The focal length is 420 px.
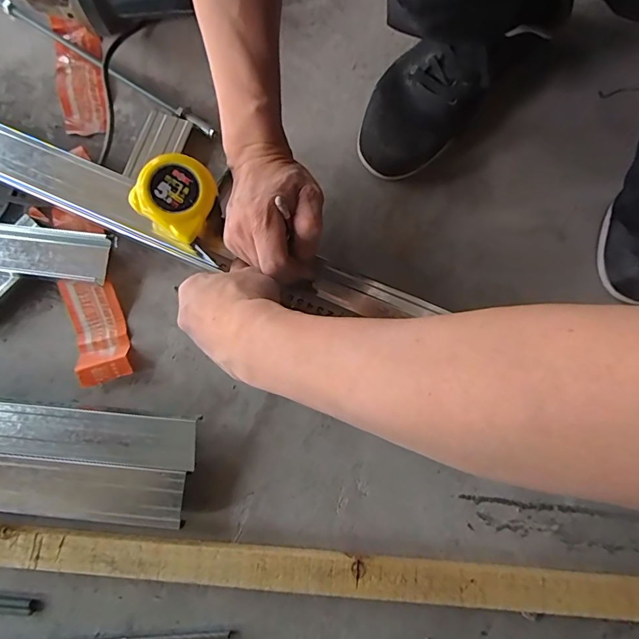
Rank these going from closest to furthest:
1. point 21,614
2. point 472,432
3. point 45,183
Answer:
point 472,432 → point 21,614 → point 45,183

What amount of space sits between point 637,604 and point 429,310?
31.0cm

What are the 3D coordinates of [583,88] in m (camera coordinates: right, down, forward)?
(0.290, -0.253, 0.477)

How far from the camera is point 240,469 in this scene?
0.398 m

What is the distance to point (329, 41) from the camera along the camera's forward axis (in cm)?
50.1

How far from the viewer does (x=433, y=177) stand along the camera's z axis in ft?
1.511

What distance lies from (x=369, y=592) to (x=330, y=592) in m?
0.034

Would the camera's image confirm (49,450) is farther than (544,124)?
No

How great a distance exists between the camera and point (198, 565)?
0.361 meters

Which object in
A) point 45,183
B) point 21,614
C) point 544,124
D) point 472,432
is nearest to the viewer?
point 472,432

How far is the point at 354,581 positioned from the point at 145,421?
232mm

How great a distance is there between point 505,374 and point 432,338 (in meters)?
0.037

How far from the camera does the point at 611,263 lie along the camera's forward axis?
41.5 centimetres

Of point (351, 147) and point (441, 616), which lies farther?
point (351, 147)

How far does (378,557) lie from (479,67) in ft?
1.494

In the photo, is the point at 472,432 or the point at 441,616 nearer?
the point at 472,432

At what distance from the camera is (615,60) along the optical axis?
18.92 inches

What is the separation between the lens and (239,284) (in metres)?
0.306

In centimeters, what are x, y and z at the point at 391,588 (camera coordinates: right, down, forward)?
(6.2, 23.4, 35.8)

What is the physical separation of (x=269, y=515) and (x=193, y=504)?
0.073 metres

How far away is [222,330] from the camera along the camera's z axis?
0.922 ft

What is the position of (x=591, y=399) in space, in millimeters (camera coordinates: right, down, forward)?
(86, 26, 133)

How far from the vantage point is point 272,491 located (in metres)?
0.393
